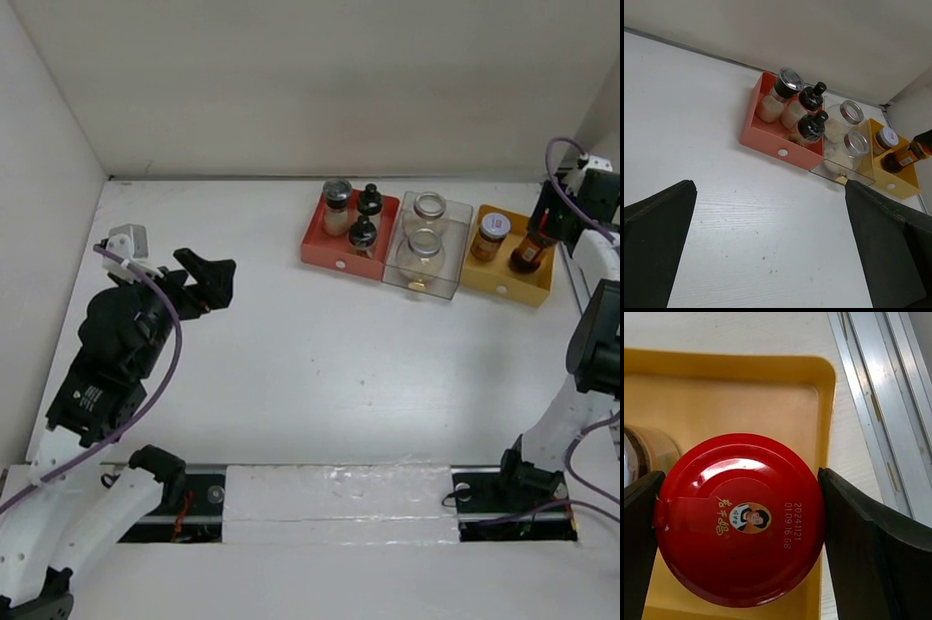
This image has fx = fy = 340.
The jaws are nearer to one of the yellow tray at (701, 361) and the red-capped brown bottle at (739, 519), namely the red-capped brown bottle.
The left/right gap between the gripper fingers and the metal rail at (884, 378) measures 11 cm to the right.
